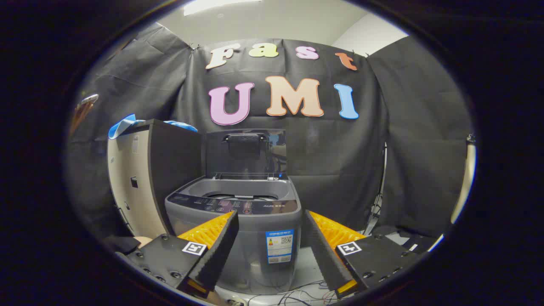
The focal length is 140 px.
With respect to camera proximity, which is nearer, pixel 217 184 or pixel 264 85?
pixel 217 184

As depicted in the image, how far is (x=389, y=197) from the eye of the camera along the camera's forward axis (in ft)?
2.492

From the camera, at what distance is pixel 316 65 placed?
72.0cm

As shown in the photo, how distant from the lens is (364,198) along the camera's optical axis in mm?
805

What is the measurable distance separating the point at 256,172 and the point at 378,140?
860 mm

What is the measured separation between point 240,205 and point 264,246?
12.9 cm

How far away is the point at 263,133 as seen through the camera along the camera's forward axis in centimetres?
52.9

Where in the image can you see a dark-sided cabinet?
(157,178)

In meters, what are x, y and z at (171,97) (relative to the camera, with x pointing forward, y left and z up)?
(0.669, 0.721, 0.485)

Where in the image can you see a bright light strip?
(217, 4)

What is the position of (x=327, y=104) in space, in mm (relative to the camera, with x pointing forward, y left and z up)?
(737, -310, 373)

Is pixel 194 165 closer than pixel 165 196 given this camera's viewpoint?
No

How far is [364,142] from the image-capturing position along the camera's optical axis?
0.758 metres

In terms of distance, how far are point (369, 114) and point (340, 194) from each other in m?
0.649

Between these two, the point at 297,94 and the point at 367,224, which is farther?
the point at 367,224

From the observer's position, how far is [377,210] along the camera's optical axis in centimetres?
90.7

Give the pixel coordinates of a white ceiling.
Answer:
(276, 21)

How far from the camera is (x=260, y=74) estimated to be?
713 mm

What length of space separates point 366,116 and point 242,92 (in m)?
0.811

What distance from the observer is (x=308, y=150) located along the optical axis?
29.65 inches
